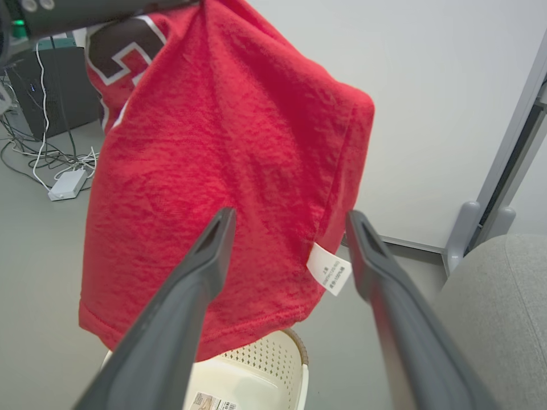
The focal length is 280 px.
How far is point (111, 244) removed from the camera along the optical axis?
0.473ft

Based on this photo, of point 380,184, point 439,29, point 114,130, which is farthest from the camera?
point 380,184

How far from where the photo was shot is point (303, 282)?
181 millimetres

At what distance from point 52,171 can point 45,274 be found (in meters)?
0.73

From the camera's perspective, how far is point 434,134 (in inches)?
23.75

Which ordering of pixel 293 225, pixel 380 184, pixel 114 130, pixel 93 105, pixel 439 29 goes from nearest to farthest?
1. pixel 114 130
2. pixel 293 225
3. pixel 439 29
4. pixel 380 184
5. pixel 93 105

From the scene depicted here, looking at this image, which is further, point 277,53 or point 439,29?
point 439,29

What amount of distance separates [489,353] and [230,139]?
0.37m

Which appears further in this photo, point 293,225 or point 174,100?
point 293,225

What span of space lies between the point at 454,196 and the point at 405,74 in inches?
12.72

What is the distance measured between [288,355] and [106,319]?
0.39m

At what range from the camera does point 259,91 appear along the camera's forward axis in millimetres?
141

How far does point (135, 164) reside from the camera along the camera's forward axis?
0.444ft

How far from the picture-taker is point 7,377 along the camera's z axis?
0.56m

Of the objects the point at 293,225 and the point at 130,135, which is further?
the point at 293,225

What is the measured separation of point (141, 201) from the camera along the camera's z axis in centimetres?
13.9

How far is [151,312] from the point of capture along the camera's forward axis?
6.7 centimetres

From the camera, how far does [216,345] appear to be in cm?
17.6

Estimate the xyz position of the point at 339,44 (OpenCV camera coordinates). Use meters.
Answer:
(0.141, -0.347, 0.583)

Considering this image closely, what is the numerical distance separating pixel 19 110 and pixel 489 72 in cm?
198.5

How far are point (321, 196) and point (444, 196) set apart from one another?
650 mm

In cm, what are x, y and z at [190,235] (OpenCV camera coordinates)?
(-4.3, 1.6, 14.7)

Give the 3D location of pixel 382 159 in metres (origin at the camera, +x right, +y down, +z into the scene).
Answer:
(0.272, -0.114, 0.677)
